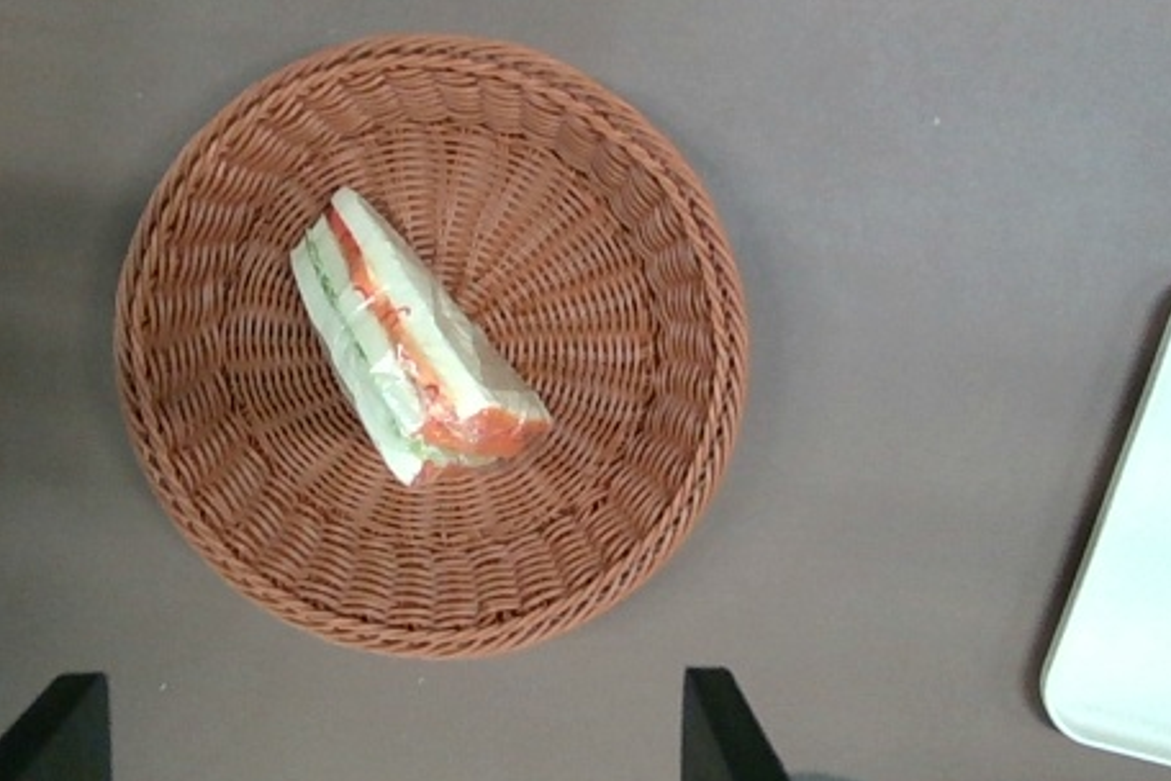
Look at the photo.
Q1. With the gripper fingers opening to 20 cm, is the basket at pixel x=276, y=504 narrow enough to fit between them?
A) No B) Yes
A1. A) No

Q2. From what you can see on screen, is the basket at pixel x=276, y=504 up or down from the sandwich?
A) up B) down
A2. B) down

Q3. Would the basket at pixel x=276, y=504 have to shift to the right or to the left to be centred horizontally in the shot?
A) left B) right
A3. B) right

